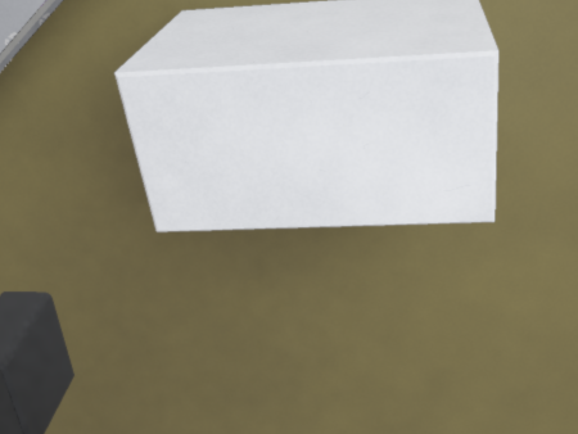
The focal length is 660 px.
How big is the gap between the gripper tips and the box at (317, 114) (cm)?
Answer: approx. 5.6 cm
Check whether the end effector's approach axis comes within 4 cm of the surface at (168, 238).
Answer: no
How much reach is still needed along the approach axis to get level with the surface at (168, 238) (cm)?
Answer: approx. 10.6 cm
